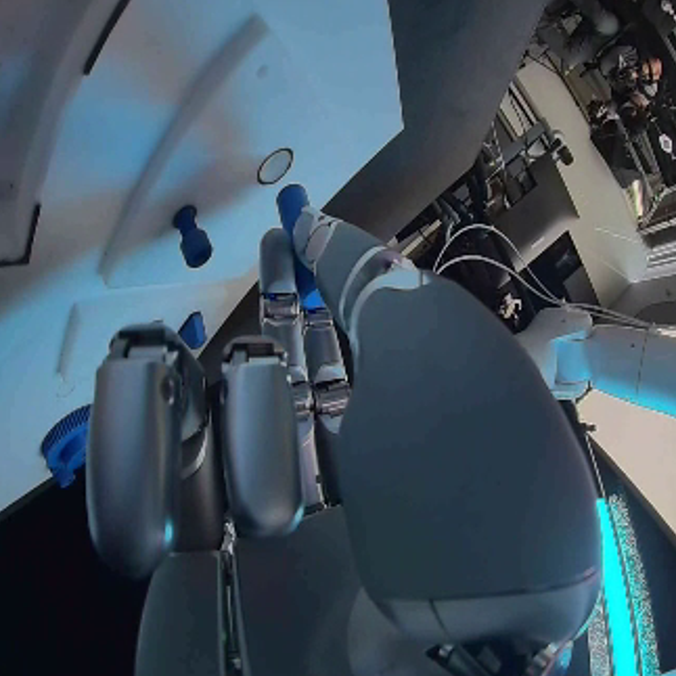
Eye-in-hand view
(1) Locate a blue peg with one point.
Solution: (191, 237)
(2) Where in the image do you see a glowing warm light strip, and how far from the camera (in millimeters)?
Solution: I can't find the glowing warm light strip in this picture.
